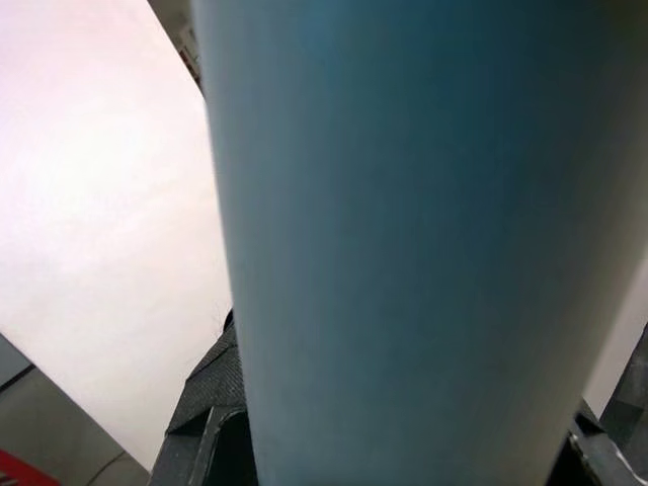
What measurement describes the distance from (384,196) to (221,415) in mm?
44

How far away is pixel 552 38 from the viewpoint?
37 millimetres

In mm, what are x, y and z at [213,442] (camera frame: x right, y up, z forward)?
(-17, -30, 61)

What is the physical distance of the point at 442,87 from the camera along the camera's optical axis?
0.123ft

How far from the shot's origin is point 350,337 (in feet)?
0.162

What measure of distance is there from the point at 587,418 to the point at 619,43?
5.8cm

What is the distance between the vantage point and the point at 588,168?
4.2 cm

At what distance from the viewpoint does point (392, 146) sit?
0.040 metres

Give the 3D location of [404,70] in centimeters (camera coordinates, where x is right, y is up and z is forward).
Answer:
(0.7, 1.6, 3.8)

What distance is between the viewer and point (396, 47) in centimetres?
3.7

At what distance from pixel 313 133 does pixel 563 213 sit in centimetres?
2.7

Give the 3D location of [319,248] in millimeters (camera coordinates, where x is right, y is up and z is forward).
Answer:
(-1, -1, 46)

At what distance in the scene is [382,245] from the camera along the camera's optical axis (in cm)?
4.4

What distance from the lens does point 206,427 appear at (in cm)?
6.3

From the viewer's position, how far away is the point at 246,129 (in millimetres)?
46

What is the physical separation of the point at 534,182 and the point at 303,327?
1.21 inches
